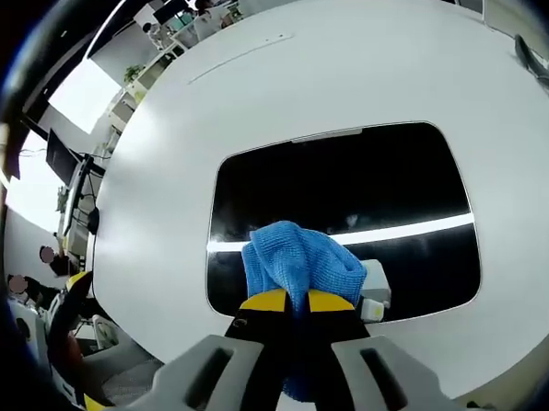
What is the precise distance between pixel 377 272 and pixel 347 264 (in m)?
0.03

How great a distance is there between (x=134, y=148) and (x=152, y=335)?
1.415 feet

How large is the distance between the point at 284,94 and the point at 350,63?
0.351 ft

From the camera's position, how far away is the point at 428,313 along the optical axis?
0.282 feet

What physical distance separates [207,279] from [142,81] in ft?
13.94

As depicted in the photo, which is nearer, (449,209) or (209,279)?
(449,209)

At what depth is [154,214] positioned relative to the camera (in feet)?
0.80

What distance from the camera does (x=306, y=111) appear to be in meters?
0.19

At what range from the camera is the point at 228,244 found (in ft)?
0.56

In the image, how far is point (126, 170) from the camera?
1.200 ft

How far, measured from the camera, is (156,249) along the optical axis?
0.22m

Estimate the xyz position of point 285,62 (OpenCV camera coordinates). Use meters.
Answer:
(0.013, -0.232, 0.252)

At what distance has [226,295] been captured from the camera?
15.4cm

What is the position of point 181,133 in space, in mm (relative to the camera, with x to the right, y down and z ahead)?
(-162, -122, 290)

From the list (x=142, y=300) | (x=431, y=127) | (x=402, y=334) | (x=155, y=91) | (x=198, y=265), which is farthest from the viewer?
(x=155, y=91)

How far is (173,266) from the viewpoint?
196mm

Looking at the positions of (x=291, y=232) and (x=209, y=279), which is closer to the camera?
(x=291, y=232)

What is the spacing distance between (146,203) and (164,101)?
0.35 metres

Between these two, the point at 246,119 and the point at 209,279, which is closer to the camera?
the point at 209,279

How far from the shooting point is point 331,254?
112 millimetres

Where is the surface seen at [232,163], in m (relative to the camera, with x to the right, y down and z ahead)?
(-0.046, -0.046, 0.203)

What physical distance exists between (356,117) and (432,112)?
0.288 feet

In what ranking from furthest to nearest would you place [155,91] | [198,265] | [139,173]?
1. [155,91]
2. [139,173]
3. [198,265]
